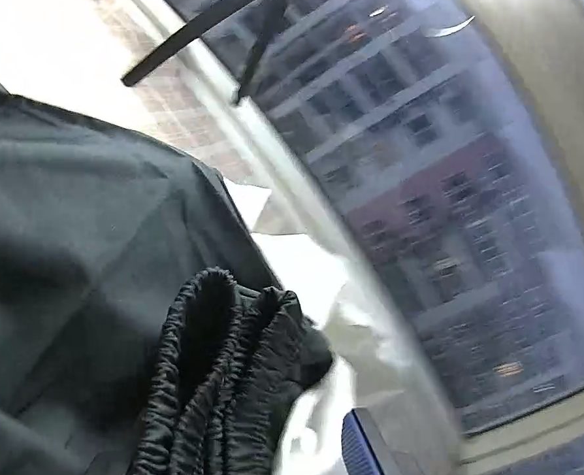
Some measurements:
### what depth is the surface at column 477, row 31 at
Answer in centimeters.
36.3 cm

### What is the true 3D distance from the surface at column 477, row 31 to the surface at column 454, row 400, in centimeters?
49.3 cm

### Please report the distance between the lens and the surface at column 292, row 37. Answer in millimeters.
440 mm

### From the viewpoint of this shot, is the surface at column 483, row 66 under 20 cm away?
Nope

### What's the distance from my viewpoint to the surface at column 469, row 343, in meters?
0.497 m

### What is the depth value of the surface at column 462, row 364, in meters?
0.507 m

